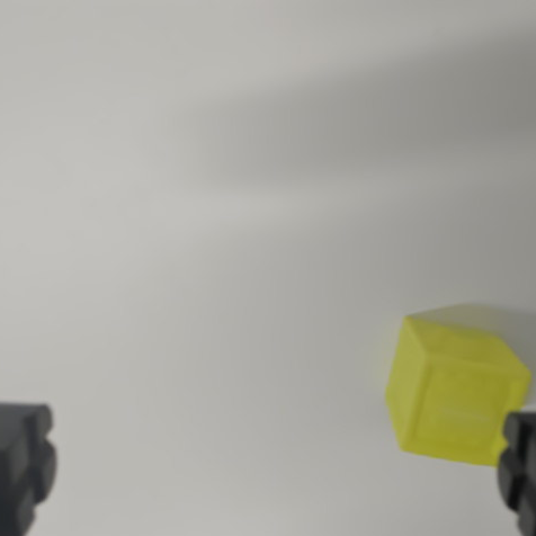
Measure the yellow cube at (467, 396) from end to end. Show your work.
Actual size ≈ 7.2 cm
Edge pixels: (389, 378), (520, 408)
Size in pixels = √((520 - 389)² + (408 - 378)²) = 134 px
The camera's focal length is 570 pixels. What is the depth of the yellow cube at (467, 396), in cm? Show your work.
Depth = focal length · actual size / size in pixels = 570 · 7.2 / 134 = 30.6 cm
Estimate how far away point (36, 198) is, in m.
0.32
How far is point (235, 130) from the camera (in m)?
0.31
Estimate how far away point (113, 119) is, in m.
0.31
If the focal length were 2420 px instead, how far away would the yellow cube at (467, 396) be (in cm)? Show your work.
Depth = focal length · actual size / size in pixels = 2420 · 7.2 / 134 = 130.0 cm
